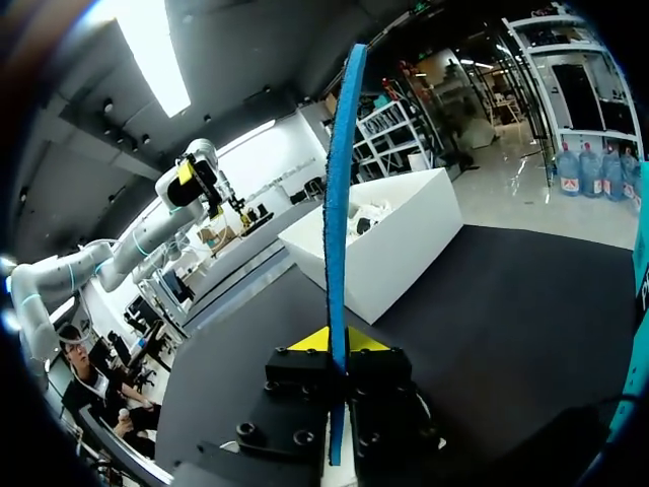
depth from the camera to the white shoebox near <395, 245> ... 326 mm.
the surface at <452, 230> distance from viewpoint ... 404 mm.
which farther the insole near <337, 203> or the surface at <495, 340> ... The surface at <495, 340>.
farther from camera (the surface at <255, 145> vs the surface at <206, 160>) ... The surface at <255, 145>.
